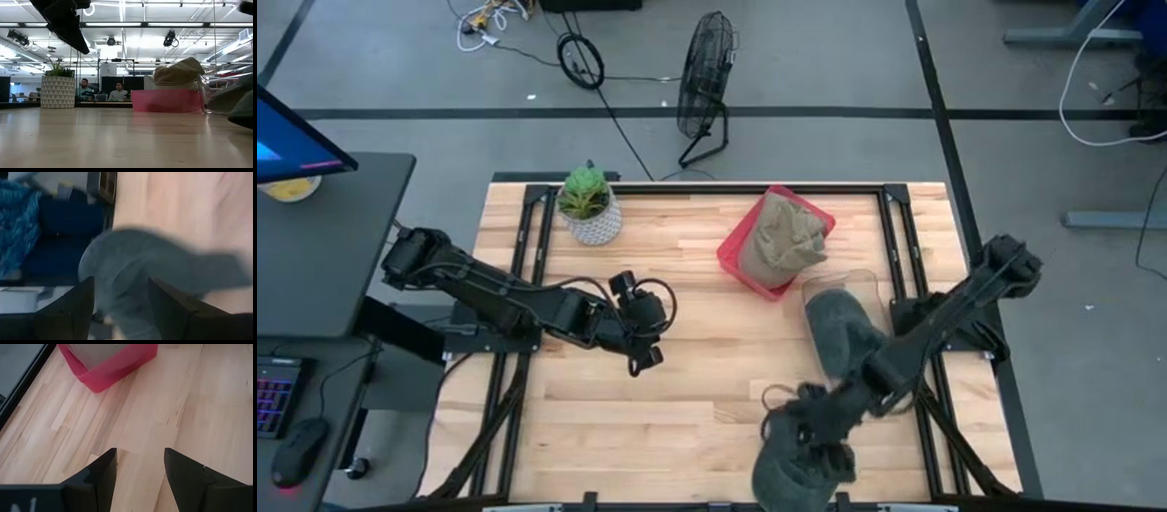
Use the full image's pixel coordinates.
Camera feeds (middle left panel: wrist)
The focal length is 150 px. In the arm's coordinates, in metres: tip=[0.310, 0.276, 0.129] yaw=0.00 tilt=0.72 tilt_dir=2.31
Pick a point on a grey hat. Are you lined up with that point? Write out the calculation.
Grey hat: pixel (147, 260)
Going straight down, the gripper lands at: (161, 280)
Error right in the image ≈ -0.008 m
Error up in the image ≈ 0.026 m
Image right, in the arm's axes = (cos(yaw), sin(yaw)) = (cos(0.00), sin(0.00)) = (1.000, 0.000)
Image up, in the arm's axes = (-sin(yaw), cos(yaw)) = (0.000, 1.000)
Move = error right × image right + error up × image up = -0.008 × (1.000, 0.000) + 0.026 × (0.000, 1.000) = (-0.008, 0.026) m
New position = tip + move = (0.310, 0.276) + (-0.008, 0.026) = (0.302, 0.302) m
Length of the move = √((-0.008)² + 0.026²) = 0.027 m
Lined up (within 0.02 m)? 0.027 ≥ 0.02, so no
